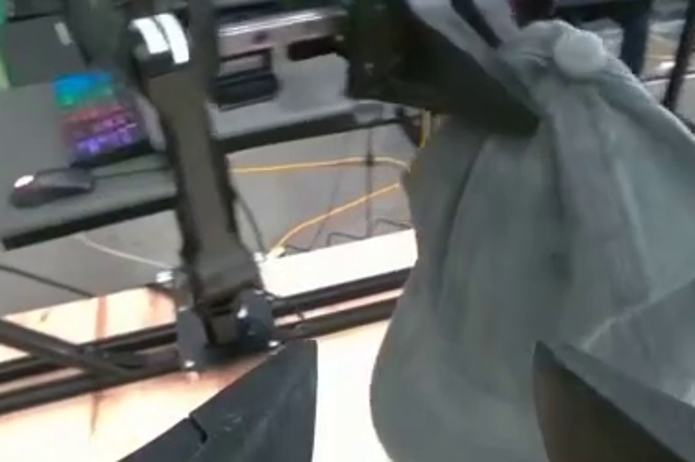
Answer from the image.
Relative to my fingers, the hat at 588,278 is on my right.
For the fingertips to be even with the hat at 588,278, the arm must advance 10 cm.
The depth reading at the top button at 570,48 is 20 cm.
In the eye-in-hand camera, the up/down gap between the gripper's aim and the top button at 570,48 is 5 cm up.
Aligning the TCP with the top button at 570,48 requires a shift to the right.
